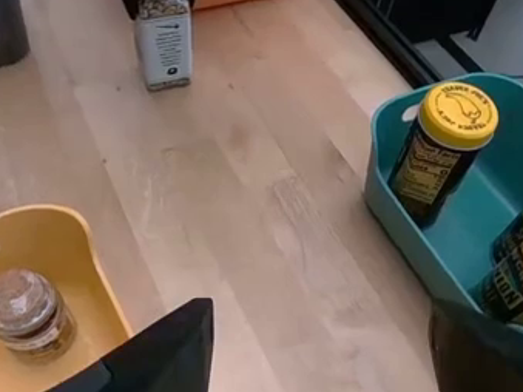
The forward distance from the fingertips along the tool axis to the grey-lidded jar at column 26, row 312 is five inches.
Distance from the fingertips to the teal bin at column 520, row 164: fourteen inches.
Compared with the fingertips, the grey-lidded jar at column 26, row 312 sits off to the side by six inches to the left.
